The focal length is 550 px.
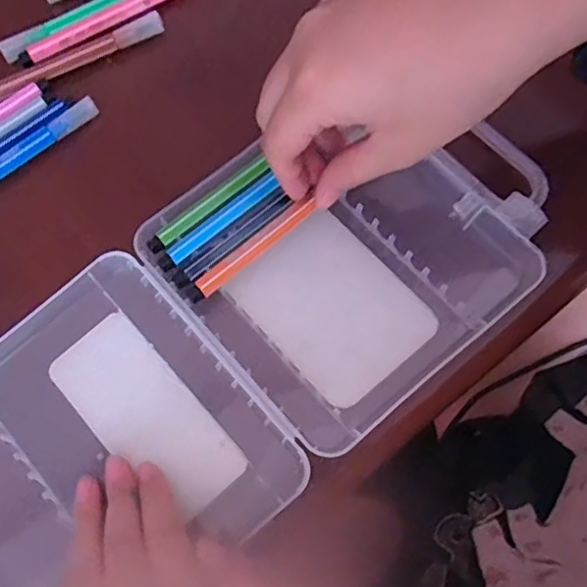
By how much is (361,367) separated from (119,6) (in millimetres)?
266

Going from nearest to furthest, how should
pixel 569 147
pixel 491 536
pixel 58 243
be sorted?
pixel 491 536, pixel 58 243, pixel 569 147

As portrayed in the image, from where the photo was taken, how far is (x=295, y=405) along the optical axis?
0.885 ft

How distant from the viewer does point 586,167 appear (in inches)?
16.26

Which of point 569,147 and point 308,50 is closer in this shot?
point 308,50

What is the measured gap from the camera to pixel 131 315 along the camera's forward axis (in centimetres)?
28.8

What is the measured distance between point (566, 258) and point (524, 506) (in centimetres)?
21.4

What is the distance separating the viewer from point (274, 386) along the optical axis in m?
0.27

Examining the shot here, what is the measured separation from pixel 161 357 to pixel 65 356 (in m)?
0.05

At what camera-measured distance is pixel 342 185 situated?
0.937ft

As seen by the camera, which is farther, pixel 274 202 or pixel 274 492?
pixel 274 202

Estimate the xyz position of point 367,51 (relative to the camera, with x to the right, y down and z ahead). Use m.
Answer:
(0.026, -0.088, 0.222)

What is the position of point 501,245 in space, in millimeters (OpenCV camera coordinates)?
(107, -23, 306)

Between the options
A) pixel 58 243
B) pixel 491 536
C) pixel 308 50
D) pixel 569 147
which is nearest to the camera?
pixel 308 50

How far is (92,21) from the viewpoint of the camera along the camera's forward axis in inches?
13.81

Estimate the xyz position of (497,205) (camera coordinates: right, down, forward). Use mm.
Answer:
(104, -44, 308)

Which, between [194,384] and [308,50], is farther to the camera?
[194,384]

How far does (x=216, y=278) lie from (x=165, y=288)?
0.03m

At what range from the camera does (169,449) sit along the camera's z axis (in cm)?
26.2

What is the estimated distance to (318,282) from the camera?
30.4 centimetres

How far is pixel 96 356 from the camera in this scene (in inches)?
11.09

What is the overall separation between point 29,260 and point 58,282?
0.02 meters

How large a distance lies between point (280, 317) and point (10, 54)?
231 millimetres
